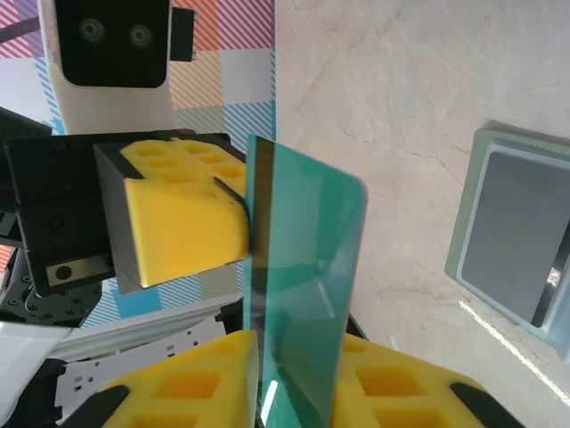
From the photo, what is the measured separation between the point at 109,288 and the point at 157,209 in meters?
0.64

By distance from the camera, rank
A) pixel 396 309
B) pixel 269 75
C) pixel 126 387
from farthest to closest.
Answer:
pixel 269 75
pixel 396 309
pixel 126 387

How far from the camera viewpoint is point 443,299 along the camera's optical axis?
0.27 m

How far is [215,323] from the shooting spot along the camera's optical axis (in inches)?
16.79

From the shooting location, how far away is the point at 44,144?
0.428 ft

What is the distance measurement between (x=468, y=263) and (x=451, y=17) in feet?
0.51

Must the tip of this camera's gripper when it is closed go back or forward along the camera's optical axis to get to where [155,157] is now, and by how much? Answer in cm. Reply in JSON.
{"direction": "forward", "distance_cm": 2.9}

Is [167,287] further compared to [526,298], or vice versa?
[167,287]

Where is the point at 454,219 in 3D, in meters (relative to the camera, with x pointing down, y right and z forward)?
(0.003, 0.122, 0.244)

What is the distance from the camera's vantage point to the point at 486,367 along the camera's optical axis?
239mm

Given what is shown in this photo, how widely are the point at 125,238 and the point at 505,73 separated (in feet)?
0.68

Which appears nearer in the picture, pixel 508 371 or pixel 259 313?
pixel 259 313

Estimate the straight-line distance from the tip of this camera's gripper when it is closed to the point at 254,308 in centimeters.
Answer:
1.3

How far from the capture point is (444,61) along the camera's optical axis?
228mm

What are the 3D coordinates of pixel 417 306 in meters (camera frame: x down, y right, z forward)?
(0.079, 0.118, 0.302)

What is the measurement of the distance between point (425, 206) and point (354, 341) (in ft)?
0.71

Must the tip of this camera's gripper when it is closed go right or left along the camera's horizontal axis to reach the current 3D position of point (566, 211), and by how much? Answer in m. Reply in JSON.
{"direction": "right", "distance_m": 0.135}

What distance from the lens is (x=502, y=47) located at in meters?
0.19

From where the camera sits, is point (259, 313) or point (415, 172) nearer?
point (259, 313)

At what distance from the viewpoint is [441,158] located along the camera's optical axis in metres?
0.25

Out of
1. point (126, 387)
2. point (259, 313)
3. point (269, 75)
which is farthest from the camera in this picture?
point (269, 75)

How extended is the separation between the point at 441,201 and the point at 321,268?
22.1 centimetres

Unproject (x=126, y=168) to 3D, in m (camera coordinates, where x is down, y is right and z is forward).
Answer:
(-0.015, -0.048, 0.110)

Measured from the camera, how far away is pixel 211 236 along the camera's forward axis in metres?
0.10

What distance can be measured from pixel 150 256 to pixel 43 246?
0.210ft

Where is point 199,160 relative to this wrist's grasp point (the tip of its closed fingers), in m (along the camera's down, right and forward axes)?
(-0.055, -0.031, 0.034)

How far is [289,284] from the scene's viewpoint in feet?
0.24
